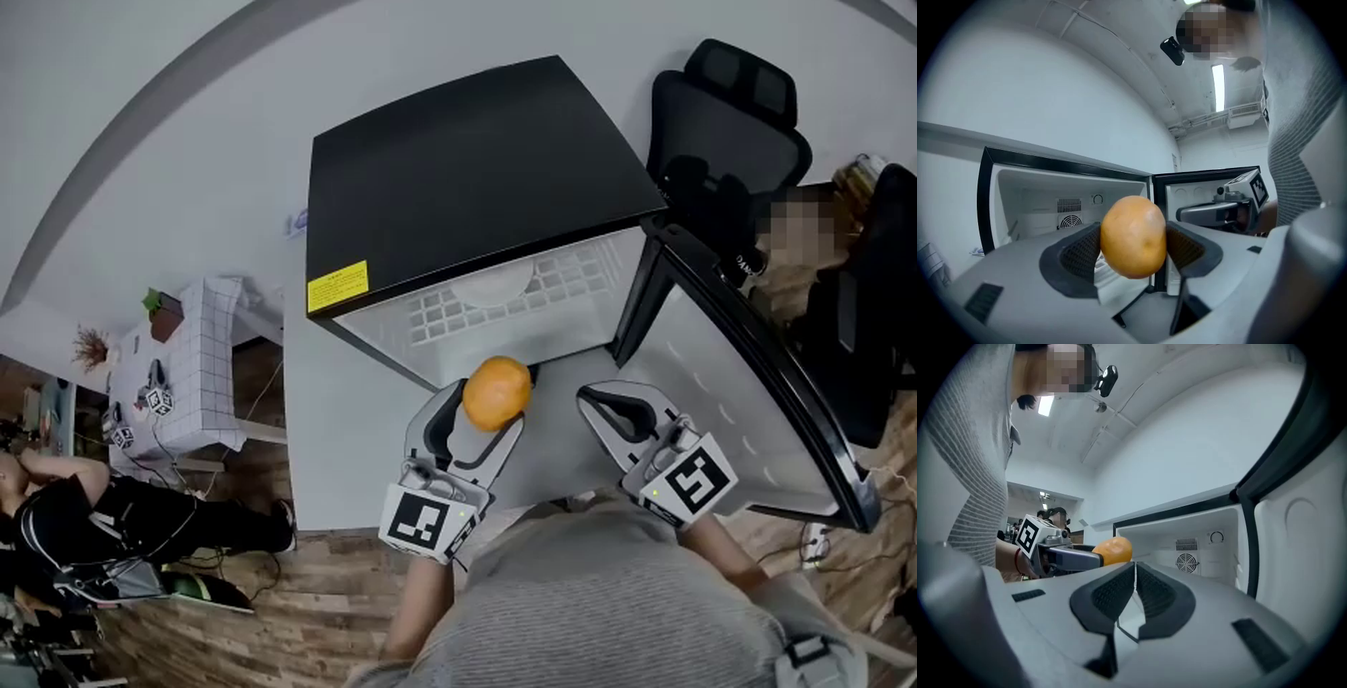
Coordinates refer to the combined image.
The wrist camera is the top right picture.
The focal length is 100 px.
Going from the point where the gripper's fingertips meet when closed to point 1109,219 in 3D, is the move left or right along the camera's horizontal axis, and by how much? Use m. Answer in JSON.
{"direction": "left", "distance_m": 0.034}

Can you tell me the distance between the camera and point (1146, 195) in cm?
34.6

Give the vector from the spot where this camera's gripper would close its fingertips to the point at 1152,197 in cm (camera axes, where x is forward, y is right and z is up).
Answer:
(23.1, 5.8, -3.8)

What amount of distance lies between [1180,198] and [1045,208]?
1.451 feet

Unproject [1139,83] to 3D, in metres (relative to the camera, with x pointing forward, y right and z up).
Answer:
(1.768, 0.134, 1.911)

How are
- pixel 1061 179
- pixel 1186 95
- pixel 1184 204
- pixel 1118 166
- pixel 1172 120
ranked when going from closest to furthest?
pixel 1061 179
pixel 1184 204
pixel 1118 166
pixel 1186 95
pixel 1172 120

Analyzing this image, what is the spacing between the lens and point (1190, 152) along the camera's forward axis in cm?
345.2

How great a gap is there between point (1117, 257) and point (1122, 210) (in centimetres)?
5.1

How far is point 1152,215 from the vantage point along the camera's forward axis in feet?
0.341

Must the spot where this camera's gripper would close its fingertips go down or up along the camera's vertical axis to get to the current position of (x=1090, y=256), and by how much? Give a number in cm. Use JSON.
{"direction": "down", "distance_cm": 3.3}

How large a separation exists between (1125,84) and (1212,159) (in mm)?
3422

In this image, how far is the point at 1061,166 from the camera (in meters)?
0.149

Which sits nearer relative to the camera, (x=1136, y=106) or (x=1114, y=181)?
(x=1114, y=181)

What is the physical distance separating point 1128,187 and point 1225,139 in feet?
13.728

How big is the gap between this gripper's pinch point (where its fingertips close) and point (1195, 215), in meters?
0.099

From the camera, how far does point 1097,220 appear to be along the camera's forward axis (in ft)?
1.311

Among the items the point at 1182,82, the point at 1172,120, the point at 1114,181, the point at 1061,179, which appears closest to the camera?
the point at 1061,179

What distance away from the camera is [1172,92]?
82.36 inches

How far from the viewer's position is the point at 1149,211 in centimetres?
10.7

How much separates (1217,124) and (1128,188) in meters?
4.442

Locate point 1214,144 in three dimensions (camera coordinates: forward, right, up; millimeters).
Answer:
(2962, 2854, 947)

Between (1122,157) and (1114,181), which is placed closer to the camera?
(1114,181)

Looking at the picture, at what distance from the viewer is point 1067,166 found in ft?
0.518

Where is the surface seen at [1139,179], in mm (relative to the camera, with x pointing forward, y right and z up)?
(325, 18, -27)

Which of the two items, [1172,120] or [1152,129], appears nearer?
[1152,129]

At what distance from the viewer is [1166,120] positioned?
291.6cm

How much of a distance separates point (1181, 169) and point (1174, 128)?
5.041ft
